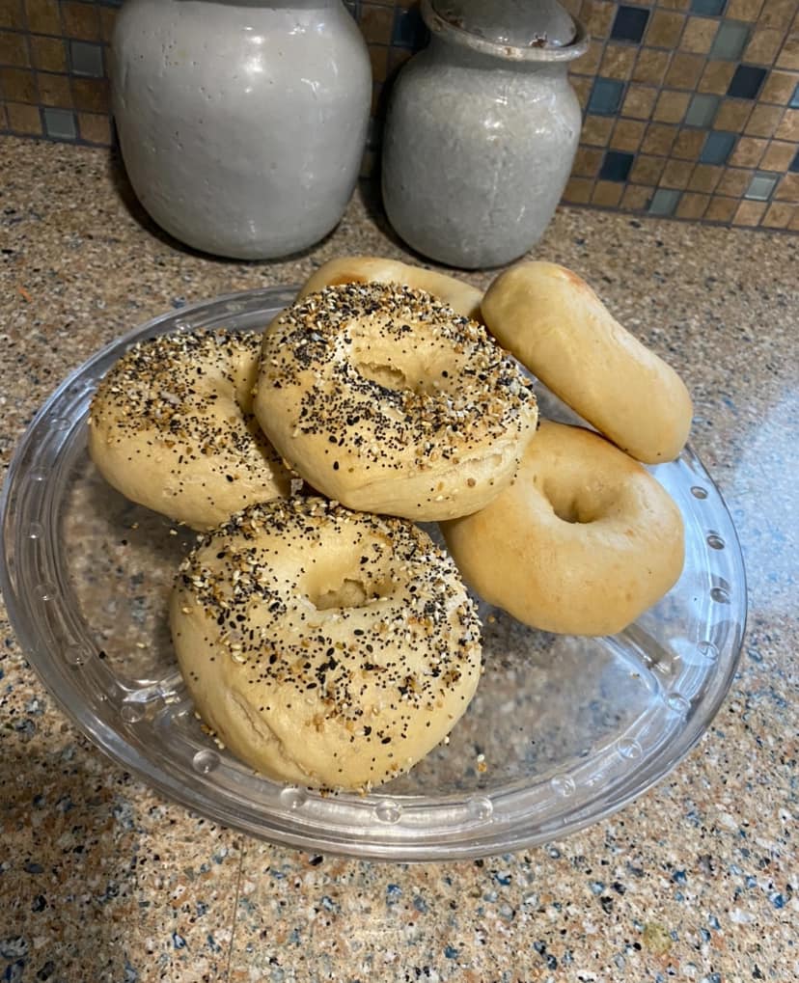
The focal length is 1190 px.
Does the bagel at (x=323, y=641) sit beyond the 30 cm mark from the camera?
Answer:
yes
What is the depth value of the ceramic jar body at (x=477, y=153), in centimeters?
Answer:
60.8
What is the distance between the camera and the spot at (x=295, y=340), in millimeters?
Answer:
464
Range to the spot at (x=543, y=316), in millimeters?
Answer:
480
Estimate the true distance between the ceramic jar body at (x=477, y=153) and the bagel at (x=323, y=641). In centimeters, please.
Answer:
30.5
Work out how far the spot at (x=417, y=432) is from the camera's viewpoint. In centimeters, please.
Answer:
44.5
